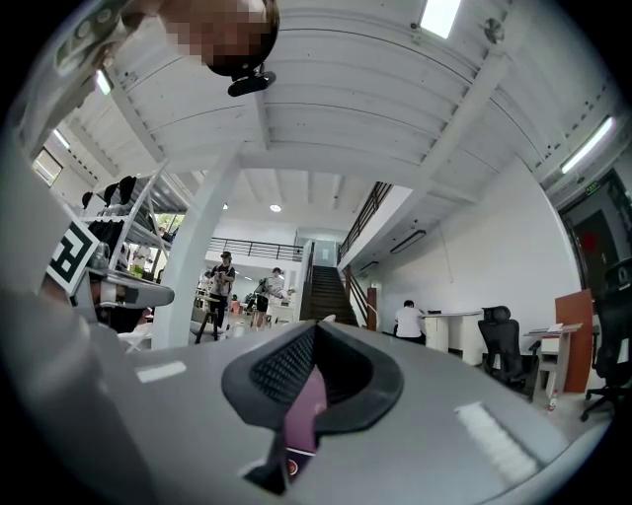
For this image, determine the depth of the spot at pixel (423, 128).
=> Close to 115.2 cm.
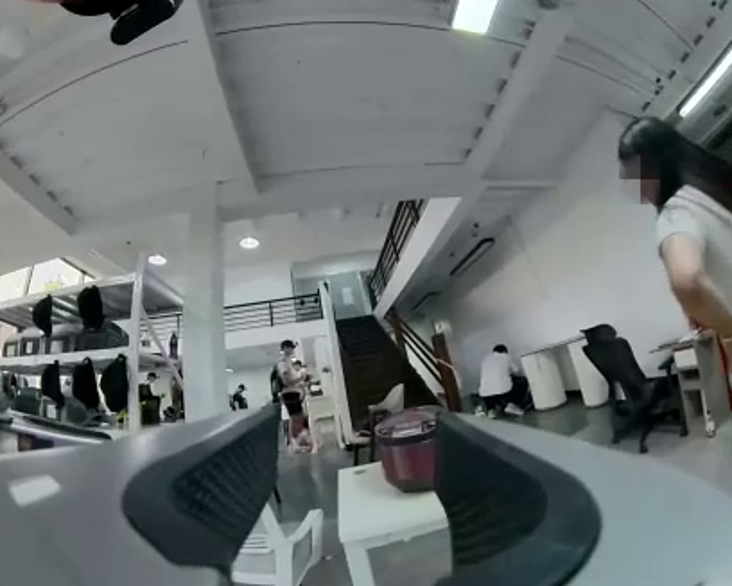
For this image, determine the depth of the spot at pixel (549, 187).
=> Close to 273.3 cm.
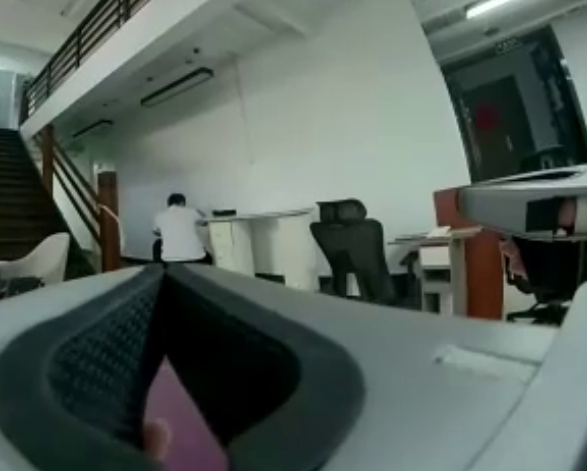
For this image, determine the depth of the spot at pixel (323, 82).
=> Close to 277.7 cm.
